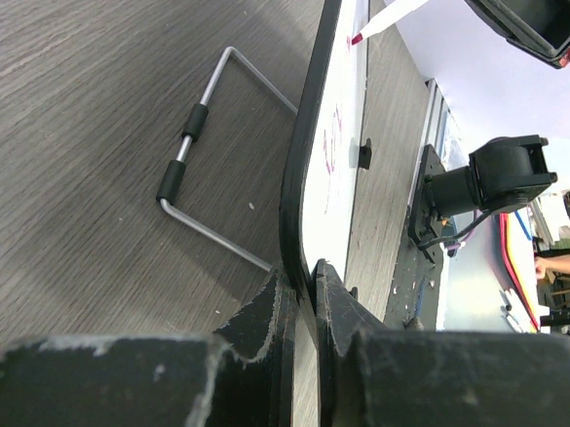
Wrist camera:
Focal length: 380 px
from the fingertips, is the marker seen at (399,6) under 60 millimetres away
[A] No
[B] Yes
[A]
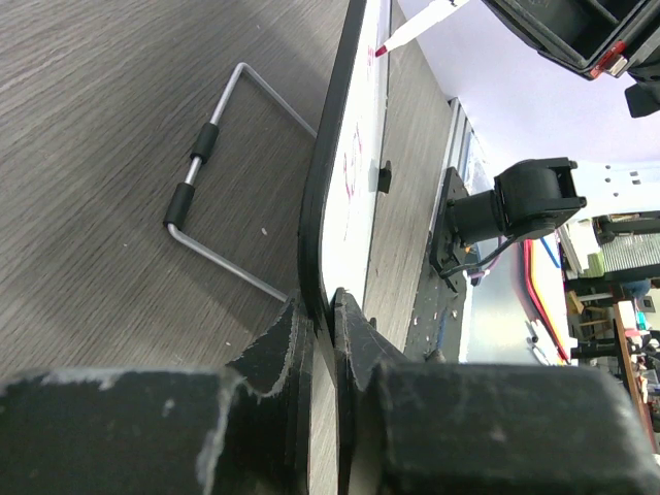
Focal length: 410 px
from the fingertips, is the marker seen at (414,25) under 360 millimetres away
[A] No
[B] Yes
[B]
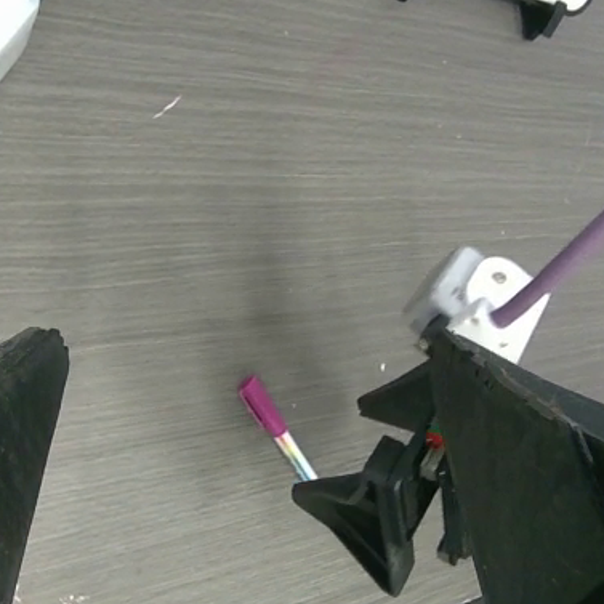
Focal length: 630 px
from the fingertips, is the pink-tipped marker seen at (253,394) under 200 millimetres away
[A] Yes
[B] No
[B]
